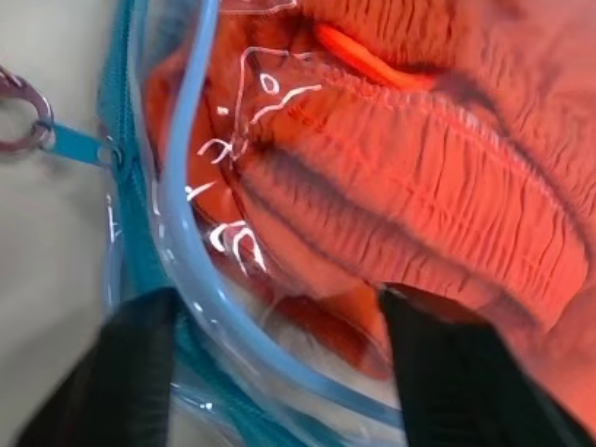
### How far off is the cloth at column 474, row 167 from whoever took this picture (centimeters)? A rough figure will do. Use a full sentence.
The depth of the cloth at column 474, row 167 is 13 cm.

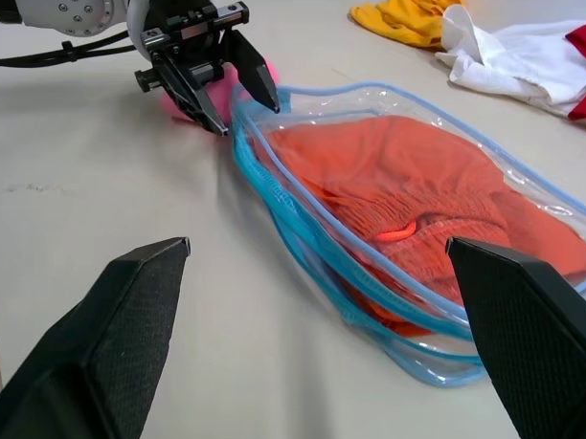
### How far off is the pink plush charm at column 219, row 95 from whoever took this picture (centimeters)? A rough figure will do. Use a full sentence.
The depth of the pink plush charm at column 219, row 95 is 29 cm.

